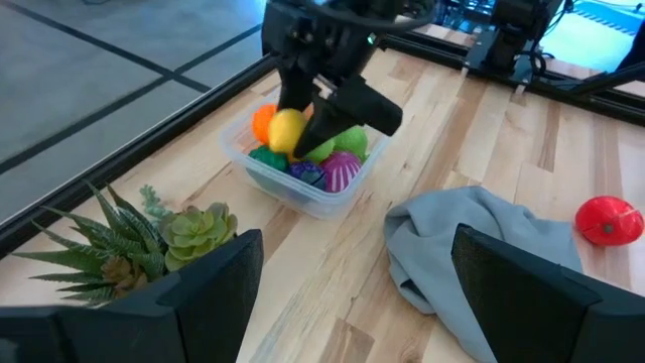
Using a camera-centered coordinate system with x forward, y left, z up, where is the red toy apple, in millimeters? -> [360, -317, -43]
Work out the vector from the gripper's fingertips to the yellow lemon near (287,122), giving x, y, z in millimeters along the camera axes x forward, y left, z up. -> [228, 49, 83]
